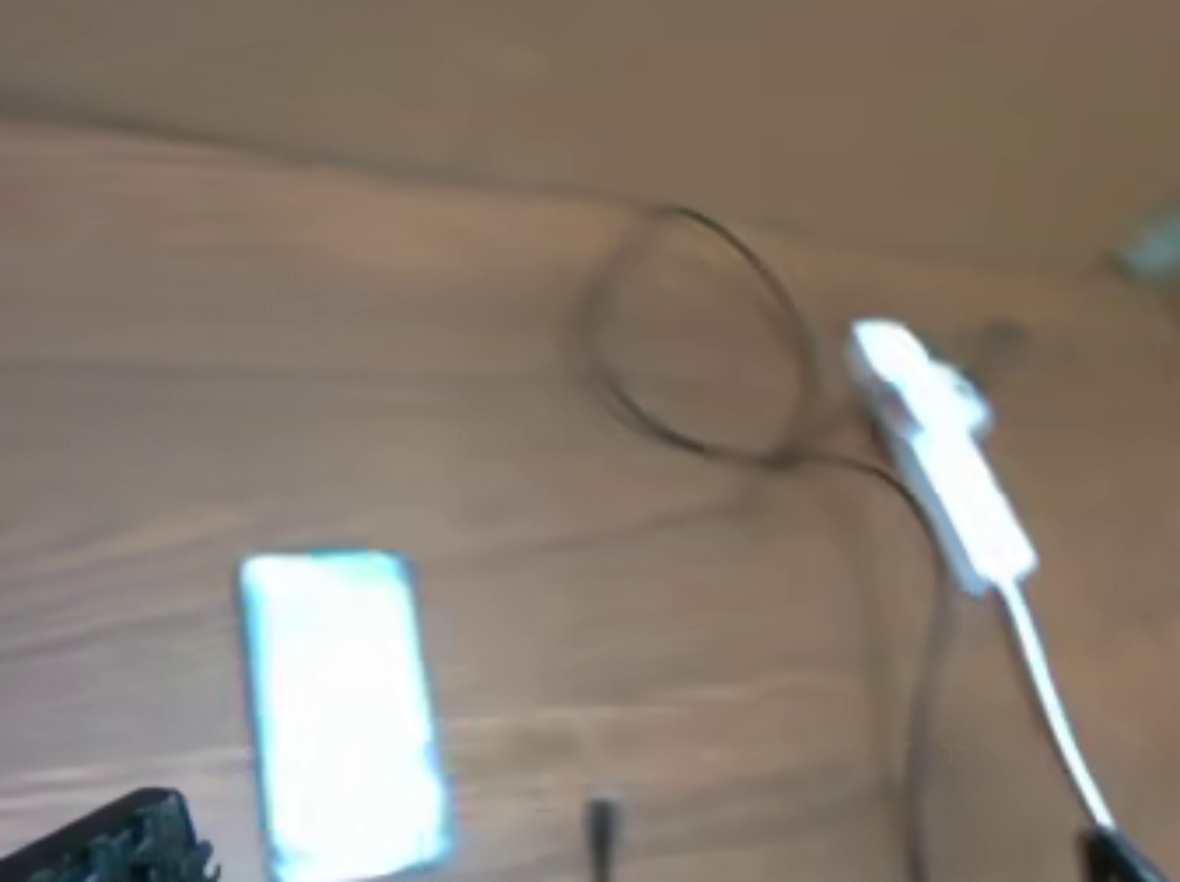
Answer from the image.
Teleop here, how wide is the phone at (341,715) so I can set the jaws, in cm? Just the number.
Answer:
8.2
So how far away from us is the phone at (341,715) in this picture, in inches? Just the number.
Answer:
20.7
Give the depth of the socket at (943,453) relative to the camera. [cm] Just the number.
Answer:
82.0
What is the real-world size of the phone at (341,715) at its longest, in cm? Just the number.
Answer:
15.9
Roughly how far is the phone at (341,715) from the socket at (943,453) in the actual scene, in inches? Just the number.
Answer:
17.9
